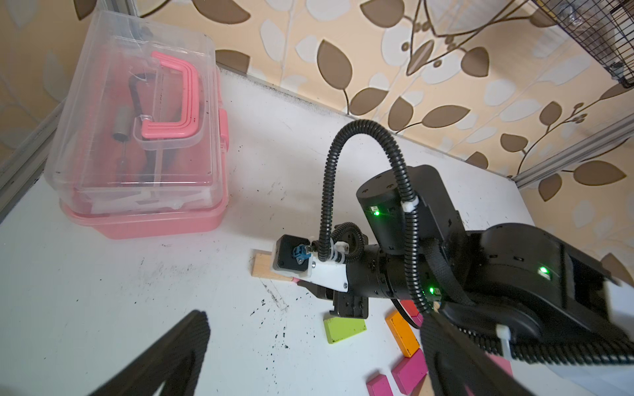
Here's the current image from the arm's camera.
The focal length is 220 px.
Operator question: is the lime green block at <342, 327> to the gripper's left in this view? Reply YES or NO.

NO

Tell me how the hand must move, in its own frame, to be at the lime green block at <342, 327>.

1.5 inches right, 8.5 inches down, 5.7 inches forward

